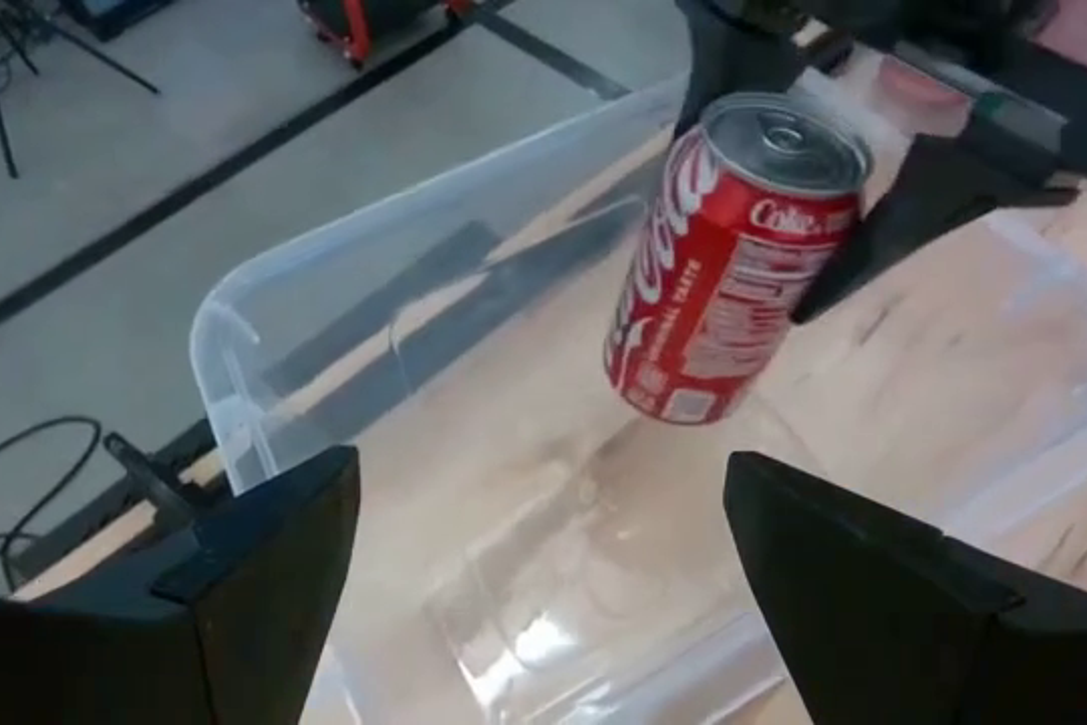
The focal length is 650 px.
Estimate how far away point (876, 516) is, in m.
0.080
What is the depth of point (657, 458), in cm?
33.3
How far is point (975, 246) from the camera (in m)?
0.382
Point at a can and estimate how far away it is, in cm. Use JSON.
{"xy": [755, 210], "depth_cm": 19.3}
